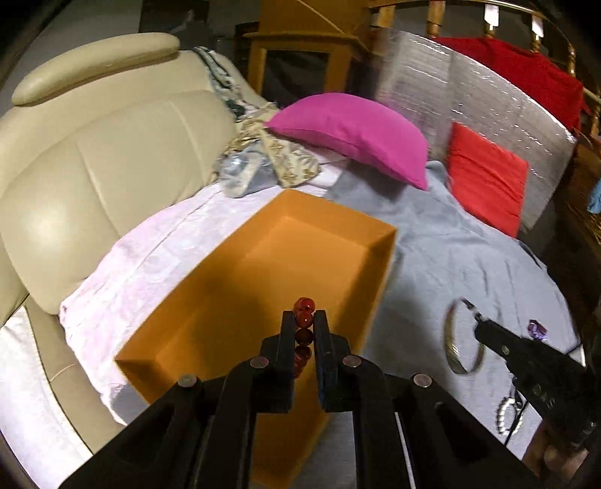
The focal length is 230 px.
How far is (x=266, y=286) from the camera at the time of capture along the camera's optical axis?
30.9 centimetres

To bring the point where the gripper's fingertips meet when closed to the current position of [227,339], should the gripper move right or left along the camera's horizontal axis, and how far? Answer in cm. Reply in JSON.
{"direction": "left", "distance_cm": 8.5}

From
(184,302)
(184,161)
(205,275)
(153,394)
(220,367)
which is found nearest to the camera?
(153,394)

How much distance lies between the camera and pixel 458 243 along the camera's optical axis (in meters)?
0.452

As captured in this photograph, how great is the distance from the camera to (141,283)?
0.955 feet

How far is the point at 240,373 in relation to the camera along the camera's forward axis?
0.073 metres

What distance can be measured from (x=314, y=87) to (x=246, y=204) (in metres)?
0.730

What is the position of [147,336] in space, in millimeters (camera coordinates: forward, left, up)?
(199, 164, -84)

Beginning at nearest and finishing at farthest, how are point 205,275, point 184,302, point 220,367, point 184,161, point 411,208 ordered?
point 220,367 → point 184,302 → point 205,275 → point 184,161 → point 411,208

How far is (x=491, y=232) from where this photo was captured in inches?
21.47

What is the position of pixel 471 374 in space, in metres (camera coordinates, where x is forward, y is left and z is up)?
(0.235, -0.250, -0.169)

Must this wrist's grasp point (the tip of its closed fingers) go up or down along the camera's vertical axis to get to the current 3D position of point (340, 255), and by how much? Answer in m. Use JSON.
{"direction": "up", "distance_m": 0.039}

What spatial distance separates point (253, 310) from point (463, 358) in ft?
1.023

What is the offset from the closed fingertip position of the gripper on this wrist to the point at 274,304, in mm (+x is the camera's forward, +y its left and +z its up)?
(159, 32, -24)

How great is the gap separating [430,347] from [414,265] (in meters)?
0.151

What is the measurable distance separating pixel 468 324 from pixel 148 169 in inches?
25.39

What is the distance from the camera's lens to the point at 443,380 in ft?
0.752

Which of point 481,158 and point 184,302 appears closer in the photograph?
point 184,302

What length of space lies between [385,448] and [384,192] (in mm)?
552

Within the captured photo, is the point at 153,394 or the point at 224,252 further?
the point at 224,252

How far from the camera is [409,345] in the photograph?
26.3cm

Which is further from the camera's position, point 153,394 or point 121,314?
point 121,314

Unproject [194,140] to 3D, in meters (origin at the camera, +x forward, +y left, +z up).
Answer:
(0.442, 0.243, 0.271)

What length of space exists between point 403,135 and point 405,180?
0.162 metres

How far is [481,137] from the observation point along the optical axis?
623 millimetres

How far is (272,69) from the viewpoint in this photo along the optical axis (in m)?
0.782

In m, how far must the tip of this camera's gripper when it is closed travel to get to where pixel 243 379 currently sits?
0.064
